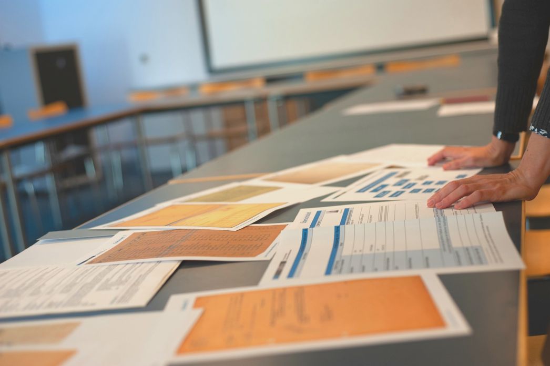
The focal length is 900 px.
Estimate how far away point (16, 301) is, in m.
1.002
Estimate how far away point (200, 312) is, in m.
0.915
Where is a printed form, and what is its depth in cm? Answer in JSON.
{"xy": [396, 247], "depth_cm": 102.5}
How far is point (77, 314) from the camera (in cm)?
94.6
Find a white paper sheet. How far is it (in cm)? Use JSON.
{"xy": [343, 342], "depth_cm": 83.2}
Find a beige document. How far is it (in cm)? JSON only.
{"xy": [188, 245], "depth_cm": 110.8}
